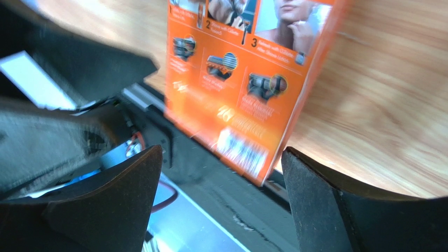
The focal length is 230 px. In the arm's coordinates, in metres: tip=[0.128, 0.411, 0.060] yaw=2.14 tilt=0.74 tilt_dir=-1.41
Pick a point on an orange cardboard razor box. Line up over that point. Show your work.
Orange cardboard razor box: at (247, 48)
Going straight down, the gripper lands at: (228, 144)
Gap right in the picture ≈ 0.005 m
Gap up in the picture ≈ 0.064 m
Picture right, in the arm's axes = (cos(yaw), sin(yaw)) = (cos(2.14), sin(2.14)) = (-0.539, 0.842)
Picture up, in the arm's axes = (-sin(yaw), cos(yaw)) = (-0.842, -0.539)
Move = gap right × picture right + gap up × picture up = 0.005 × (-0.539, 0.842) + 0.064 × (-0.842, -0.539) = (-0.057, -0.030) m
Target = tip + move = (0.128, 0.411) + (-0.057, -0.030) = (0.071, 0.381) m
Distance to move = √((-0.057)² + (-0.030)²) = 0.064 m
Lined up before moving (within 0.02 m)? 0.064 ≥ 0.02, so no
